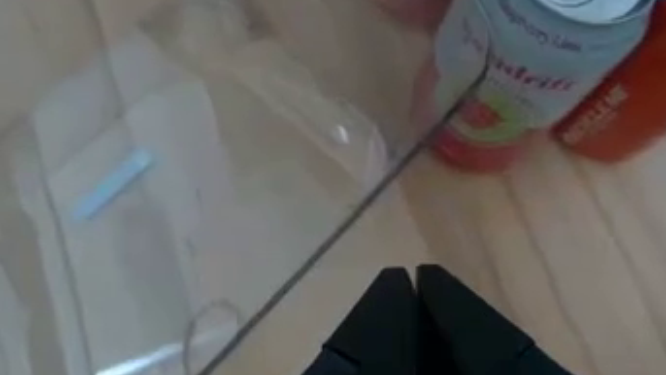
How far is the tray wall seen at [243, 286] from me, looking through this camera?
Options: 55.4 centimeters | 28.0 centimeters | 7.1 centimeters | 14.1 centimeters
28.0 centimeters
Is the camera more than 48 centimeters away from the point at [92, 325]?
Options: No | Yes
No
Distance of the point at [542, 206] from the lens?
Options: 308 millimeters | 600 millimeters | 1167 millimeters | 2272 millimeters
308 millimeters
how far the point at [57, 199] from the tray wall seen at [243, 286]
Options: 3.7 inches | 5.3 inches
3.7 inches
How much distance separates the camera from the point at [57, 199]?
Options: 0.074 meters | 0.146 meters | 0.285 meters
0.285 meters
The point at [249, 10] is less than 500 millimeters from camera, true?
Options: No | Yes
Yes
